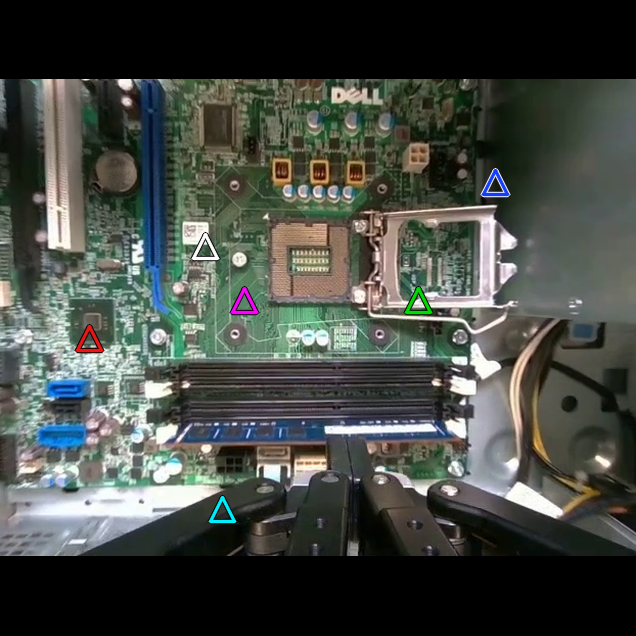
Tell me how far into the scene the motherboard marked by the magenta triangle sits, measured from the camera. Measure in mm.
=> 208 mm
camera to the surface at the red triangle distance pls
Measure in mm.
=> 204 mm
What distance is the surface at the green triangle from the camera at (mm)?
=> 198 mm
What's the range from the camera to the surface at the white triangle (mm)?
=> 205 mm
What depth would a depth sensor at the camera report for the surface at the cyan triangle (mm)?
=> 96 mm
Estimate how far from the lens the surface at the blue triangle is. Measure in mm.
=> 211 mm
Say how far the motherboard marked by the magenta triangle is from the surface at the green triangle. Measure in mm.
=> 87 mm
